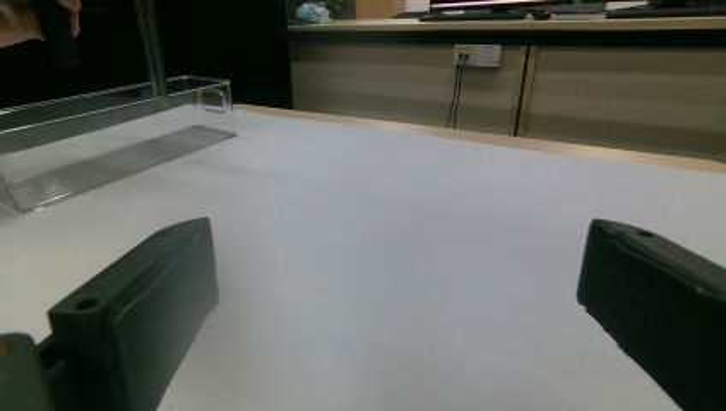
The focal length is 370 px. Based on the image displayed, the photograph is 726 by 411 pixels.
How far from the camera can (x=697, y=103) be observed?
122.6 centimetres

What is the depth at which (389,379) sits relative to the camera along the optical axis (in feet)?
0.576

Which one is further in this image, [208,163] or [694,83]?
[694,83]

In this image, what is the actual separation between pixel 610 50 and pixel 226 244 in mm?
1482

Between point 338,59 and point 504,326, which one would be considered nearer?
point 504,326

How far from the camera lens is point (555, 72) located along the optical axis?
4.480 ft

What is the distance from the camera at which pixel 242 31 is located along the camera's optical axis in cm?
124.2

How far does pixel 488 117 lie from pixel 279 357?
4.959 feet

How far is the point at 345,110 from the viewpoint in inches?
70.52

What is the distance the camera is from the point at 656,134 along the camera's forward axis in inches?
51.73

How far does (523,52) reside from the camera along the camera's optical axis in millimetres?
1372

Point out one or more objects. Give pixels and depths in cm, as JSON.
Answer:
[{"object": "tray", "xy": [112, 136], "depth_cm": 37.8}]

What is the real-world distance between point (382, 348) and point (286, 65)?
1.446 meters

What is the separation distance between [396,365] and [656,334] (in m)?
0.130

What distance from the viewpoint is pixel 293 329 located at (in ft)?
0.674

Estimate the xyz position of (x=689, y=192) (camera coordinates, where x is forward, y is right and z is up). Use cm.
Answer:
(31.0, 27.4, 1.0)

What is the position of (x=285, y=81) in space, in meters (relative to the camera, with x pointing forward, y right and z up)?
(1.470, -0.306, 0.489)

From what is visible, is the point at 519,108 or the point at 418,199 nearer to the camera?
the point at 418,199
